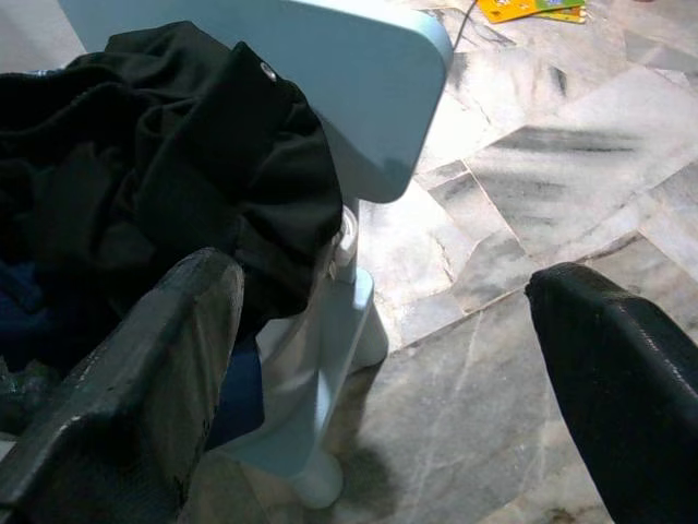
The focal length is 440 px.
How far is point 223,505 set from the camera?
0.74 metres

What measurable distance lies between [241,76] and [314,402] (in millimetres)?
392

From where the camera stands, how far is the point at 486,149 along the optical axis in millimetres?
1092

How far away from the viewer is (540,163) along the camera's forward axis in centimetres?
106.4

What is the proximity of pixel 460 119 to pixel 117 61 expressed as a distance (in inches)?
37.48

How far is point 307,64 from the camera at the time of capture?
365mm

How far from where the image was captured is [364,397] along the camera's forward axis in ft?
2.64

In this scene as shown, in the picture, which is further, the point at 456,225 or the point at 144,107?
the point at 456,225

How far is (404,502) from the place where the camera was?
721 millimetres

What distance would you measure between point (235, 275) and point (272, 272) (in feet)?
0.48

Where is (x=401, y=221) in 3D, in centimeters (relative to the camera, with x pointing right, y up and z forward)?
(12.1, 8.0, 99.4)

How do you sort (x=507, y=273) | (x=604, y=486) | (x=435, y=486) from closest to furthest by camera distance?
(x=604, y=486), (x=435, y=486), (x=507, y=273)

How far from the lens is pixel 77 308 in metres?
0.25

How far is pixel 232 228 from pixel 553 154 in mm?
1030

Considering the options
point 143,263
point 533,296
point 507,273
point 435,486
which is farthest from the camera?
point 507,273

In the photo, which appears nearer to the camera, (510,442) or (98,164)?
(98,164)

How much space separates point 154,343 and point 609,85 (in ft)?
4.66

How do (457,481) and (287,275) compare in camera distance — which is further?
(457,481)

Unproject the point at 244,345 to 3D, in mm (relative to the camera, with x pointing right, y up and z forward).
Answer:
(-58, -50, 254)

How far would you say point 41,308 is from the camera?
24.7 centimetres

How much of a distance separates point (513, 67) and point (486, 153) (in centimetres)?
33.9

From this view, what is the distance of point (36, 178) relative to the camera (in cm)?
24.4

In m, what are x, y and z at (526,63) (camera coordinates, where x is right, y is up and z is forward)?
(0.501, 0.540, 1.246)
